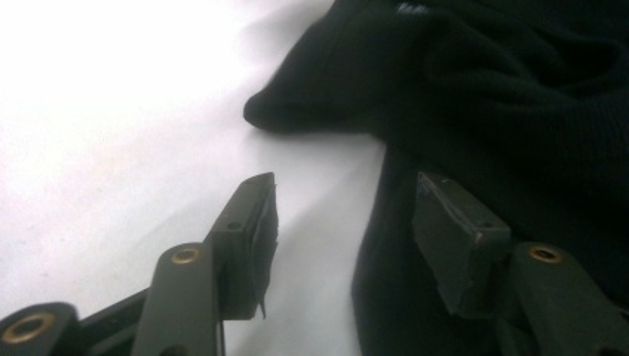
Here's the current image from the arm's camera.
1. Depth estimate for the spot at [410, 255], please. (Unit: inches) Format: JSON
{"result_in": 4.2}
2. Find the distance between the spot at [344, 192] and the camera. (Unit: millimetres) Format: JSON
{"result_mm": 136}
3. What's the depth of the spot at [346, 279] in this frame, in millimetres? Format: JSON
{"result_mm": 105}
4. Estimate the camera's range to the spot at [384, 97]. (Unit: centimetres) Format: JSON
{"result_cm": 14.9}
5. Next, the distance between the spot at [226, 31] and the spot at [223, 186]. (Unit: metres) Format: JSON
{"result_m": 0.098}
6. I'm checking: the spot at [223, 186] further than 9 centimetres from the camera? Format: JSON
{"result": true}
